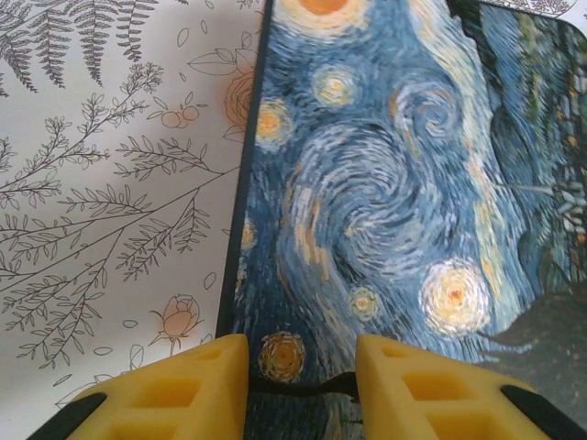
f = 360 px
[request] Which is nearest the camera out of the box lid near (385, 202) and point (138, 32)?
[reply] box lid near (385, 202)
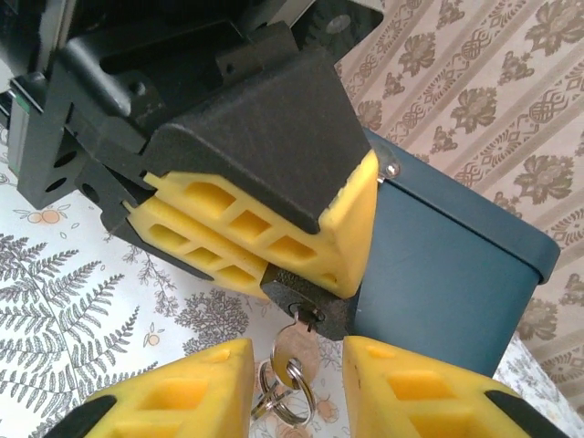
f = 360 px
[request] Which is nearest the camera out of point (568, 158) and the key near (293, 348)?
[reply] key near (293, 348)
